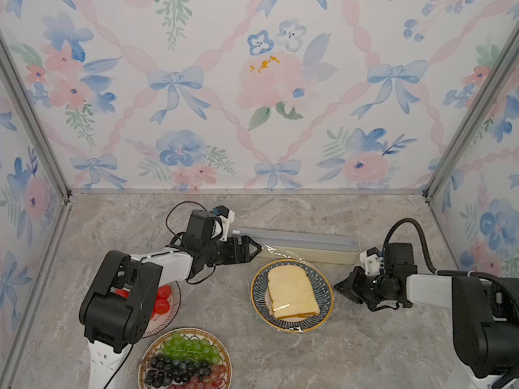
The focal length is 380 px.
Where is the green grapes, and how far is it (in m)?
(177, 345), 0.874 m
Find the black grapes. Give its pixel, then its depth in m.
(161, 370), 0.833 m
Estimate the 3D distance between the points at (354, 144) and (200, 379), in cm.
78.7
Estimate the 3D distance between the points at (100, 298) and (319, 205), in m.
0.81
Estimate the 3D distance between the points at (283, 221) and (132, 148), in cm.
50.5
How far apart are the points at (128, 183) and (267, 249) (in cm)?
52.9
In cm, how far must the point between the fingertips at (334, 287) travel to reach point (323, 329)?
12.4
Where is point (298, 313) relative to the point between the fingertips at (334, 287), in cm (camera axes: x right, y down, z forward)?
-11.1, 5.0, -8.5
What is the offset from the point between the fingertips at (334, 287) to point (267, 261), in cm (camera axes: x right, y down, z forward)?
-17.4, -6.7, 2.2
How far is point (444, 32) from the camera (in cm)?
88.9
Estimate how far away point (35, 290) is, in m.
1.06
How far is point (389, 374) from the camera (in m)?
0.88
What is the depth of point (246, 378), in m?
0.87
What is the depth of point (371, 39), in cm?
90.8
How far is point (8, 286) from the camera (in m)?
0.97
